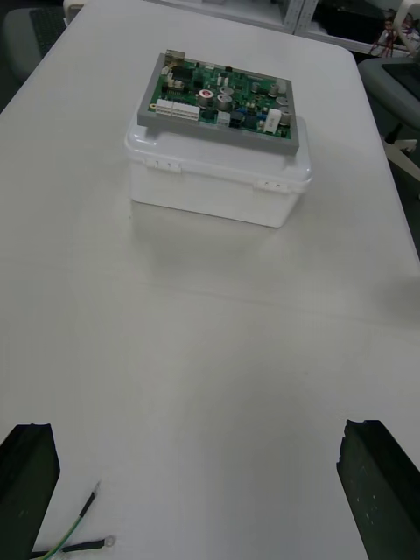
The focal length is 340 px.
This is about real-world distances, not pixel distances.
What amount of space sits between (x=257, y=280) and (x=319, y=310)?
0.308 ft

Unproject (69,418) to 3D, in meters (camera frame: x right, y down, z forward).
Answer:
(-0.139, 0.142, 0.346)

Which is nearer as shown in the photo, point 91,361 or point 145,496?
point 145,496

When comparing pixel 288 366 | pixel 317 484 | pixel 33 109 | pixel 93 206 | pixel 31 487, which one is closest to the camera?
pixel 31 487

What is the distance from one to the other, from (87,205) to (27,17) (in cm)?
142.9

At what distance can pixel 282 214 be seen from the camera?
501 mm

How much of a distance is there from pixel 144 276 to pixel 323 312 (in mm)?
247

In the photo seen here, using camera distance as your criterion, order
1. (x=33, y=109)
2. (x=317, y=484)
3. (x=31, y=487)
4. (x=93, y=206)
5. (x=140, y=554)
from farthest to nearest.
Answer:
(x=33, y=109) > (x=93, y=206) > (x=317, y=484) > (x=140, y=554) > (x=31, y=487)

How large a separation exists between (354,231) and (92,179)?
0.436 m

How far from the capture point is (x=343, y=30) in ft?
8.191

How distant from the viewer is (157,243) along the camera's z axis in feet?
1.604

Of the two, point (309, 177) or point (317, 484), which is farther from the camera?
point (309, 177)

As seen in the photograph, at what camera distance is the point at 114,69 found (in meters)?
0.737

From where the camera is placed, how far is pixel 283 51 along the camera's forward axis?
0.940 metres

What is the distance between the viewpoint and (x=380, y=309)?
1.602 feet

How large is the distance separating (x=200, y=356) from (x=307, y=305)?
0.169m

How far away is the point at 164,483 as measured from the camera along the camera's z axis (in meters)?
0.328

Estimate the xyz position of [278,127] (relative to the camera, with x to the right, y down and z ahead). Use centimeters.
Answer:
(9.0, -19.1, 43.0)

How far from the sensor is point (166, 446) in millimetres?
346

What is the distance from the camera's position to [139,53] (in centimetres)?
79.3

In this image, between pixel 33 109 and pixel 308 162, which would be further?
pixel 33 109

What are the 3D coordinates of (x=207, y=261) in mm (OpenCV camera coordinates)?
(1, -25, 487)

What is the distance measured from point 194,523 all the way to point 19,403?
0.207 m
